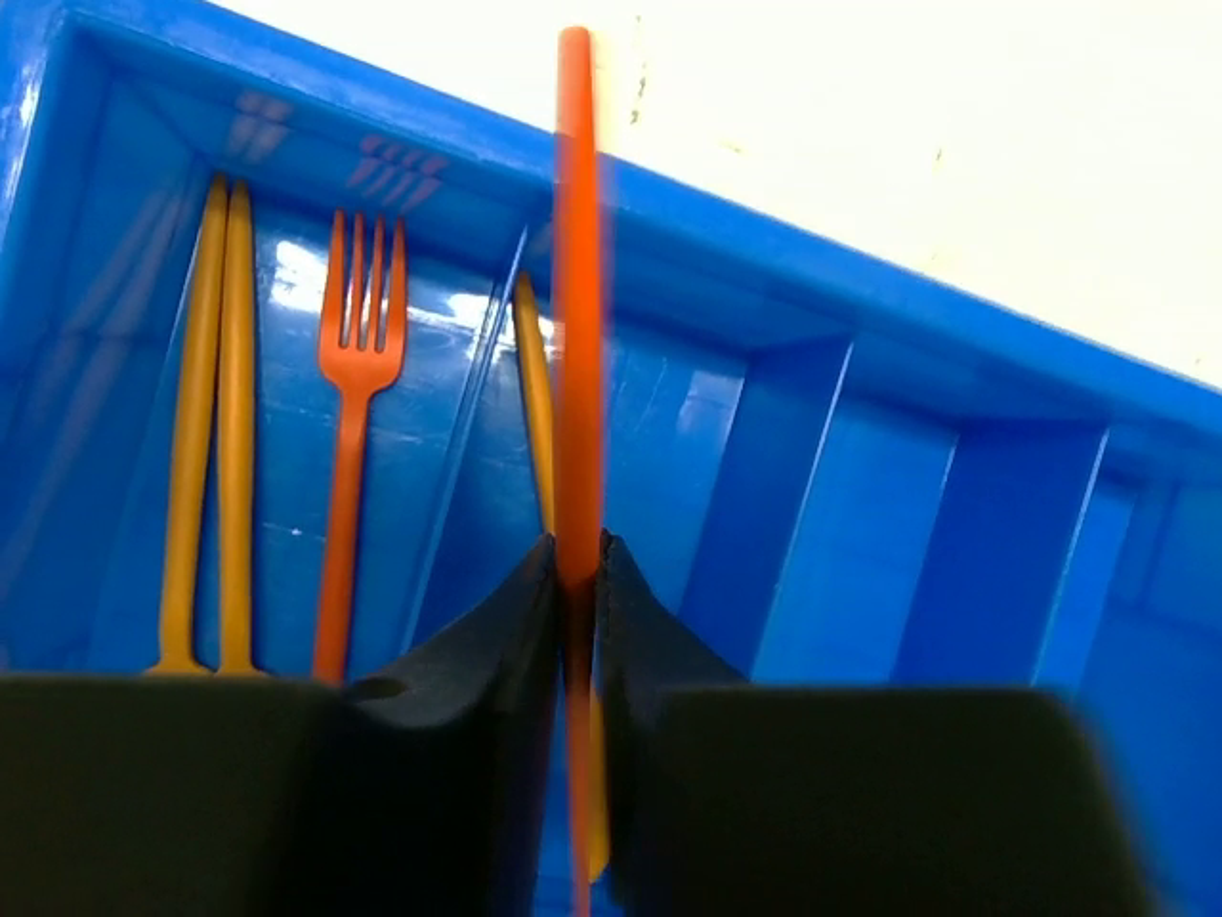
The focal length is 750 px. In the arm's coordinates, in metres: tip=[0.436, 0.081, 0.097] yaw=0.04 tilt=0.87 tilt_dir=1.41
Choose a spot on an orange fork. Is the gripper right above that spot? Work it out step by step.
Orange fork: pixel (363, 342)
Spot straight below the gripper: (532, 516)
Offset right in the image ≈ -0.048 m
Offset up in the image ≈ 0.049 m
Image right, in the arm's axes = (cos(yaw), sin(yaw)) = (cos(0.04), sin(0.04)) = (0.999, 0.040)
Image up, in the arm's axes = (-sin(yaw), cos(yaw)) = (-0.040, 0.999)
Move = offset right × image right + offset up × image up = -0.048 × (0.999, 0.040) + 0.049 × (-0.040, 0.999) = (-0.050, 0.047) m
Target = tip + move = (0.436, 0.081) + (-0.050, 0.047) = (0.386, 0.128) m
Length of the move = √((-0.050)² + 0.047²) = 0.069 m
Lined up (within 0.02 m)? 0.069 ≥ 0.02, so no
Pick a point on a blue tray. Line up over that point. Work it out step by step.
Blue tray: pixel (923, 488)
Spot straight below the gripper: (532, 516)
Offset right in the image ≈ 0.134 m
Offset up in the image ≈ 0.008 m
Image right, in the arm's axes = (cos(yaw), sin(yaw)) = (cos(0.04), sin(0.04)) = (0.999, 0.040)
Image up, in the arm's axes = (-sin(yaw), cos(yaw)) = (-0.040, 0.999)
Move = offset right × image right + offset up × image up = 0.134 × (0.999, 0.040) + 0.008 × (-0.040, 0.999) = (0.134, 0.013) m
Target = tip + move = (0.436, 0.081) + (0.134, 0.013) = (0.570, 0.094) m
Length of the move = √(0.134² + 0.013²) = 0.135 m
Lined up to begin with (within 0.02 m)? 0.135 ≥ 0.02, so no
